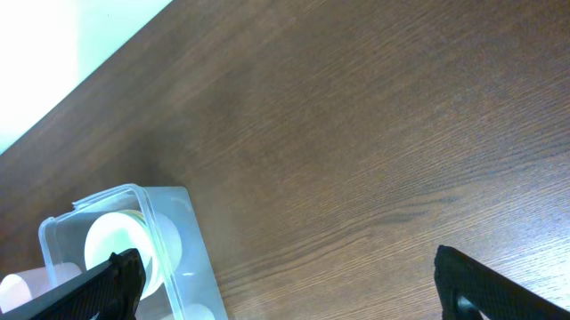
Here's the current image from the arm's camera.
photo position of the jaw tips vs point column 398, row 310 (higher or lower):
higher
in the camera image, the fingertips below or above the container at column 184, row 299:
above
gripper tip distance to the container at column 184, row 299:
0.283 metres
